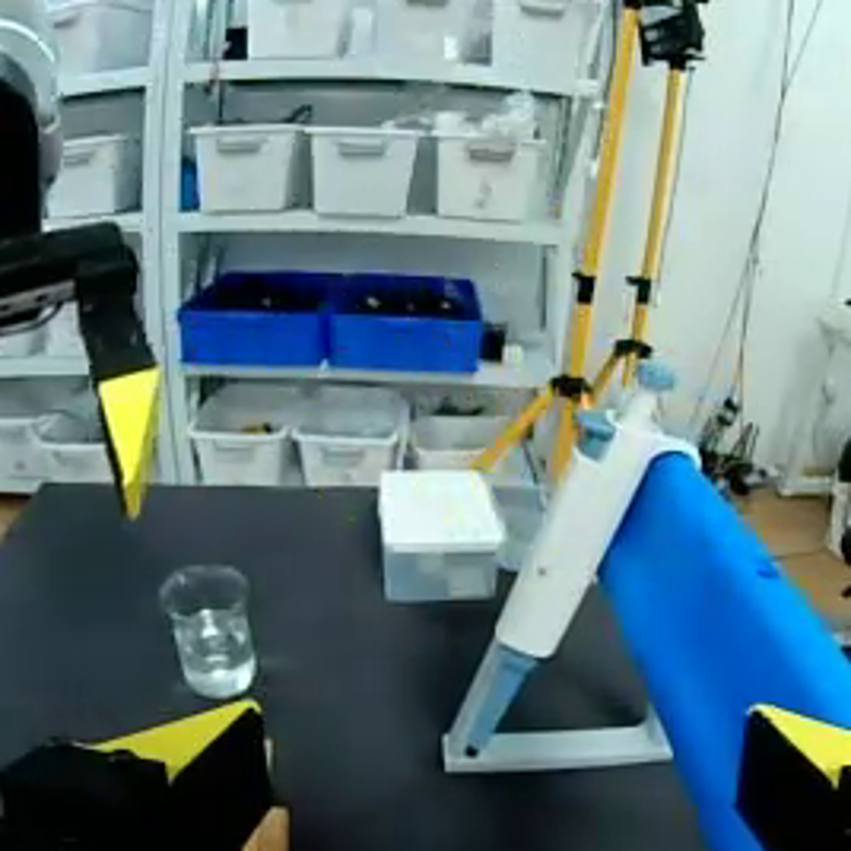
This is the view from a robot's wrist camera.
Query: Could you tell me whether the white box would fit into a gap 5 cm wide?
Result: no
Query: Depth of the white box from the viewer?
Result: 58.4 cm
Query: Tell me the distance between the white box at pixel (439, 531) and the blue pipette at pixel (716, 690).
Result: 40.5 cm
